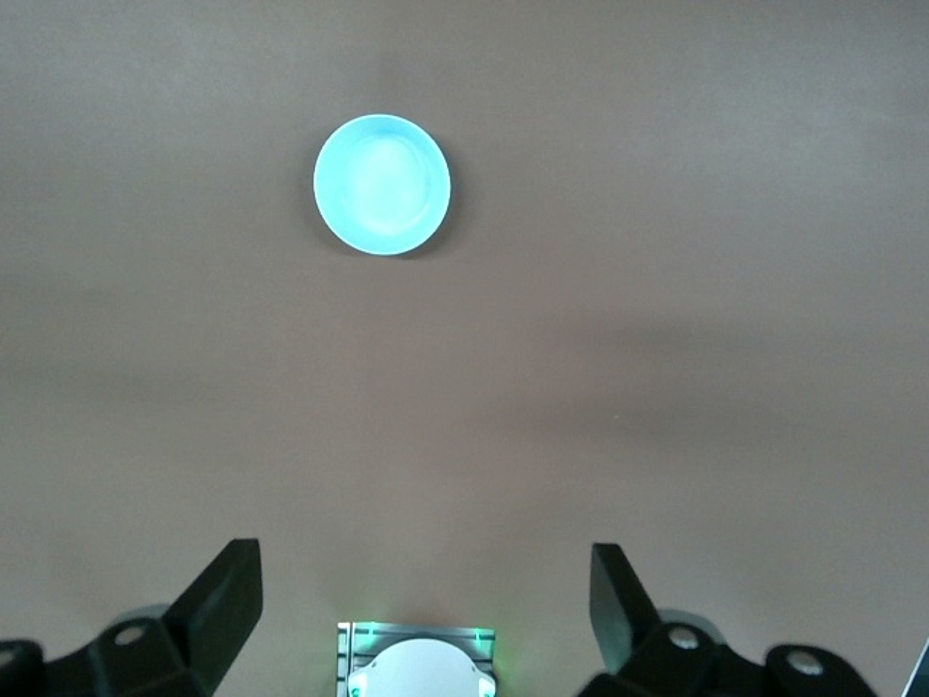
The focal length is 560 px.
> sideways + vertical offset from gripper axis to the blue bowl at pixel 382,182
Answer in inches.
Left 2.6 in, up 6.9 in
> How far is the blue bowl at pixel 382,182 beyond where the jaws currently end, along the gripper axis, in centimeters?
39.2 cm
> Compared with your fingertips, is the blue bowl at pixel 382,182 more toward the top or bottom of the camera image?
Top
